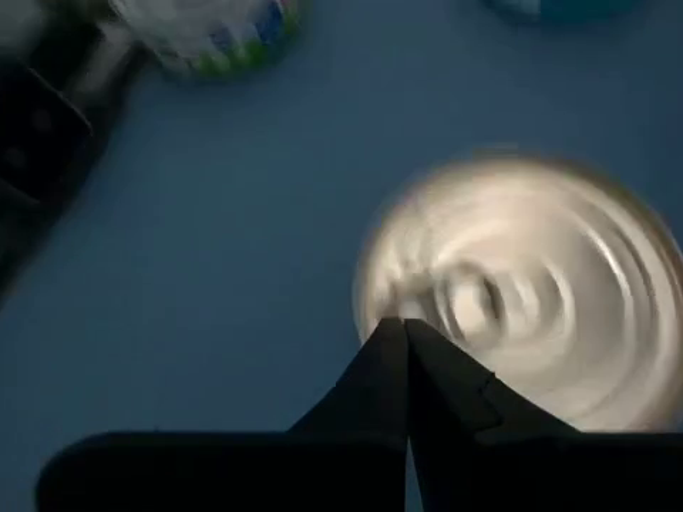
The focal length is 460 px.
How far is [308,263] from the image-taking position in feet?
0.580

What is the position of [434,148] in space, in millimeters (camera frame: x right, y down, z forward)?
(38, -43, 186)

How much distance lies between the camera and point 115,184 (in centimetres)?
20.2

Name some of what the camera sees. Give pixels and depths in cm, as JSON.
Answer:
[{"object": "lid", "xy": [528, 307], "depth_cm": 11.5}]

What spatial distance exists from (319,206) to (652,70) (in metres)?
0.148

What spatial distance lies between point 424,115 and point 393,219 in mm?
83

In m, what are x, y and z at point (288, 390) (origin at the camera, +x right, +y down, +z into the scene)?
(-0.018, 0.047, 0.162)

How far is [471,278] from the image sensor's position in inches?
4.67

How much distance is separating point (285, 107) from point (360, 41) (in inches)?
1.85

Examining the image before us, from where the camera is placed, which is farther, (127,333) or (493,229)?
(127,333)

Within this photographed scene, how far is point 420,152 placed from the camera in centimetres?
18.6

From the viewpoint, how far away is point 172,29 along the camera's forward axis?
0.192 meters

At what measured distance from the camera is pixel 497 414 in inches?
2.44

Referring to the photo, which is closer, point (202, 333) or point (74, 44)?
point (202, 333)

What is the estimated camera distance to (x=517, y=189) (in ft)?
0.400

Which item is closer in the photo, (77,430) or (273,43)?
(77,430)

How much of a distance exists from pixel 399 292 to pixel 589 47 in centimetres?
15.1

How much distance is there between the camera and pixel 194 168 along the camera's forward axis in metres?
0.200
